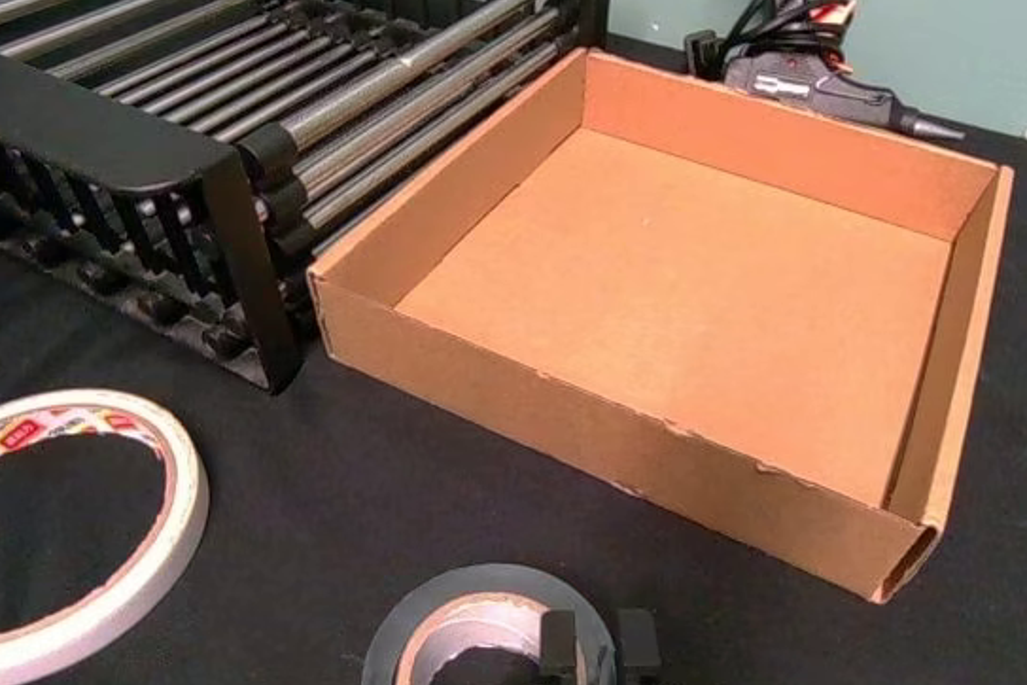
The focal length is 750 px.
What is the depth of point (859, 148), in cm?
32.6
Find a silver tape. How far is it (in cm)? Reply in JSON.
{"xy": [487, 606], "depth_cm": 18.8}
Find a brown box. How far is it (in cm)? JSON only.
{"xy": [710, 294], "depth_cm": 30.0}
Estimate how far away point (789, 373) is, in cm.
27.3
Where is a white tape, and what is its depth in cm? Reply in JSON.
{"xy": [17, 657], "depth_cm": 18.3}
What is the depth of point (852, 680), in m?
0.20
